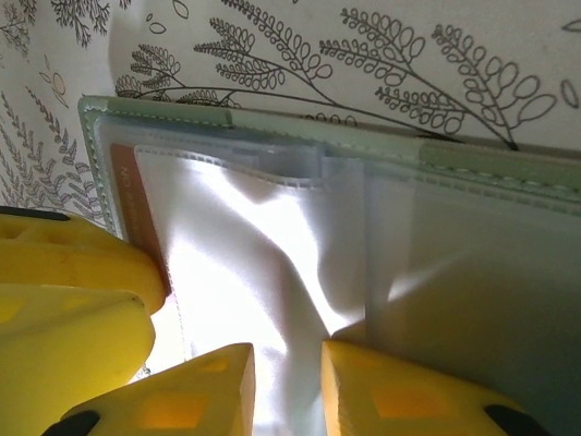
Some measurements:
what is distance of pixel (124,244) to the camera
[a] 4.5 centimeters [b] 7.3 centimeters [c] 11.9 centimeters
[c] 11.9 centimeters

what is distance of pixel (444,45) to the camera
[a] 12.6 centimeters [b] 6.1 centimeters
[b] 6.1 centimeters

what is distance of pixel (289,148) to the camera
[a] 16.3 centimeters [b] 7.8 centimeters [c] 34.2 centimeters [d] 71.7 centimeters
[b] 7.8 centimeters

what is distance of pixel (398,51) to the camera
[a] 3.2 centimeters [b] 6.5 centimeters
[b] 6.5 centimeters

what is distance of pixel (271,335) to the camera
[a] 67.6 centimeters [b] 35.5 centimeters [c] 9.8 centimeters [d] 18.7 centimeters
[c] 9.8 centimeters

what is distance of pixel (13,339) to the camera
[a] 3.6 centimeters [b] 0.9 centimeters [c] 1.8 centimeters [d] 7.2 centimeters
[d] 7.2 centimeters

